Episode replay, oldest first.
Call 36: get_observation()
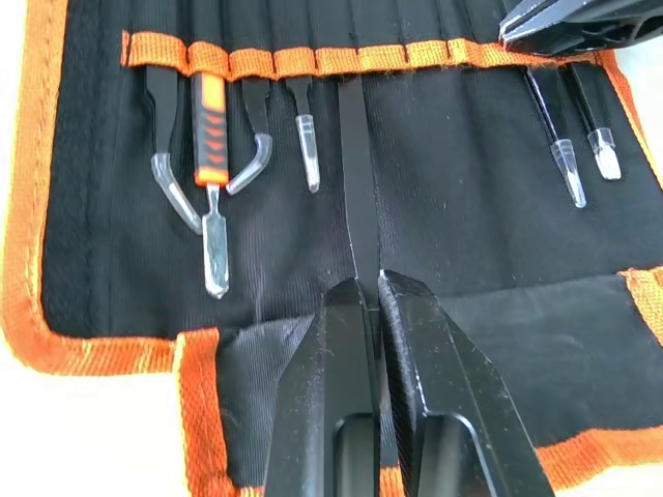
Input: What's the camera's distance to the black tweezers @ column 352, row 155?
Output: I'd estimate 5.5 inches.
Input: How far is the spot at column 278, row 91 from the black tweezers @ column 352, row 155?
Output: I get 1.5 inches.
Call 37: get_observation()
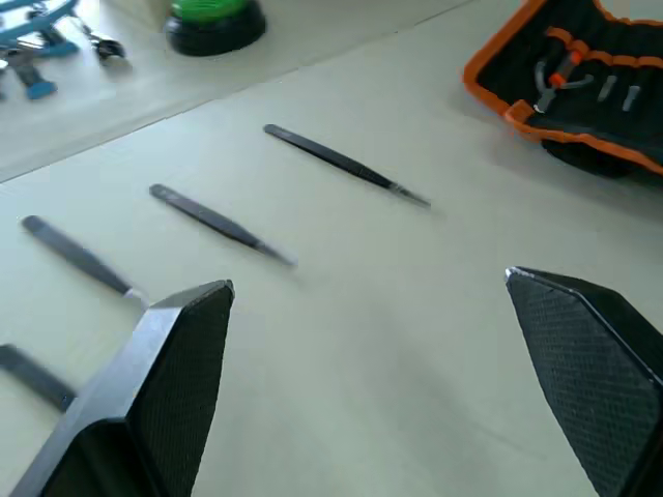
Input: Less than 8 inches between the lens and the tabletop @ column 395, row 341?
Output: Yes.
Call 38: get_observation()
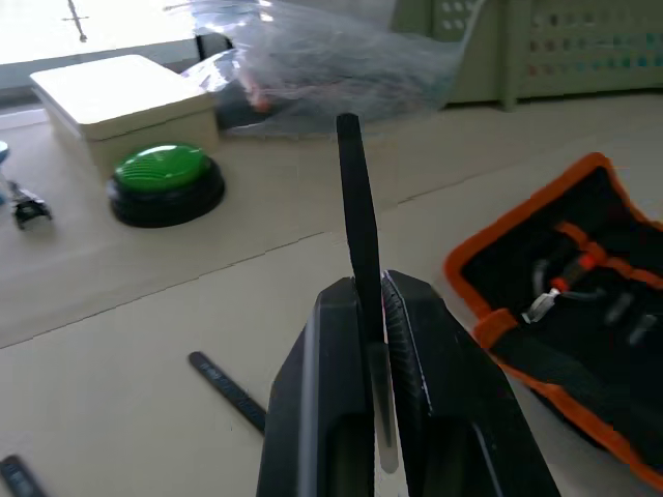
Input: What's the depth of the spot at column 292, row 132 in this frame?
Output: Maybe 13.0 inches.
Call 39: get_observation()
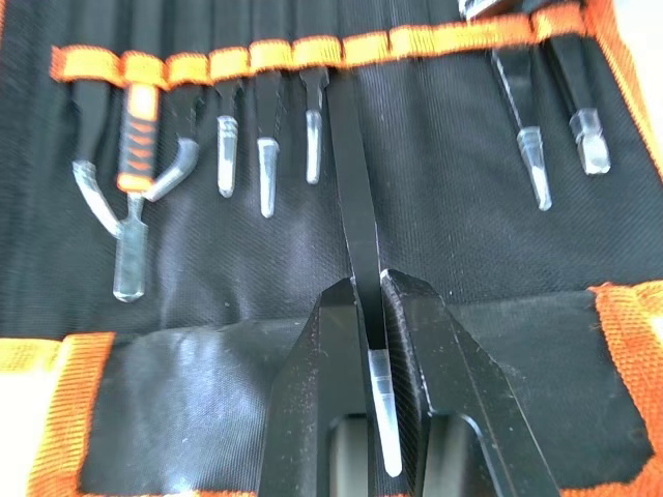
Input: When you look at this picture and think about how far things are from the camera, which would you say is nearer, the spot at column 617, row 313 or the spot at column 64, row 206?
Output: The closer one is the spot at column 617, row 313.
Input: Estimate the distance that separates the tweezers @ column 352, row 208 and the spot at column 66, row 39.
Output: 4.9 inches or so.
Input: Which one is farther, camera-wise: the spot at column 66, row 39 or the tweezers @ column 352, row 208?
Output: The spot at column 66, row 39, it's more distant.
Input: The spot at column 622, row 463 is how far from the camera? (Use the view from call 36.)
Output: About 4.3 inches from the camera.
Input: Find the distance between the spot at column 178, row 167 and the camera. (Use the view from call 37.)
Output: 8.6 inches from the camera.
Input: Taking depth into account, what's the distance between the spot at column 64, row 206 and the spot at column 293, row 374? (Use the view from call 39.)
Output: ~4.3 inches
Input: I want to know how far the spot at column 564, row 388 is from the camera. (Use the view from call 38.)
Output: I'd estimate 5.9 inches.
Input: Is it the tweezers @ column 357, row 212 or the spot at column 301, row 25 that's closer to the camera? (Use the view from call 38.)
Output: Pretty sure it's the tweezers @ column 357, row 212.
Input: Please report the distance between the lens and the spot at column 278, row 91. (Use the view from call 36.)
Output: The camera is 5.8 inches from the spot at column 278, row 91.
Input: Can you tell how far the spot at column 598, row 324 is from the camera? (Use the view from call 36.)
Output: About 5.1 inches.
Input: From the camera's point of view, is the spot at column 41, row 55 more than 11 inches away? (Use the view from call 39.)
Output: No.
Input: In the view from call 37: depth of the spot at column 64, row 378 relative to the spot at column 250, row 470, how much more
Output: Looks like 1.0 inches.
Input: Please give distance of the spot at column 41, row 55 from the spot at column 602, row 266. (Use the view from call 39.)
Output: Best guess: 7.6 inches.
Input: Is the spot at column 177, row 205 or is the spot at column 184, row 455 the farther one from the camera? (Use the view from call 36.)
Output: Looks like the spot at column 177, row 205.
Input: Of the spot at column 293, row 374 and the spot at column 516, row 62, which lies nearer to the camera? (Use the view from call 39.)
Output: The spot at column 293, row 374 is closest.
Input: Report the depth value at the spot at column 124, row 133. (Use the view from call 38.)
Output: 10.8 inches, roughly.
